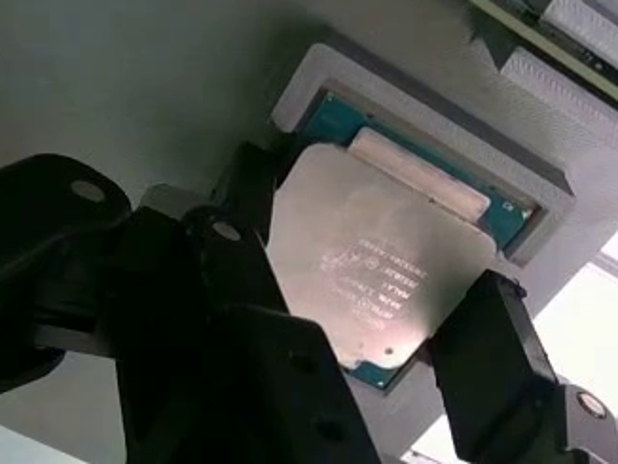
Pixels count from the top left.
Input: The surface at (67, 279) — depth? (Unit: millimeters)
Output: It's roughly 100 millimeters from the lens.
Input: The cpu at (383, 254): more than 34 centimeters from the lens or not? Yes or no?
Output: No
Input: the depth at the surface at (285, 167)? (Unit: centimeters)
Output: Depth: 13.8 centimeters.
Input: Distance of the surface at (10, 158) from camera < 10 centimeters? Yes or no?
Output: No
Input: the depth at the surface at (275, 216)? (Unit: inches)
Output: I'd estimate 5.5 inches.
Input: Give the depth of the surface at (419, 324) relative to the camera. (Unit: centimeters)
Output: Depth: 15.0 centimeters.
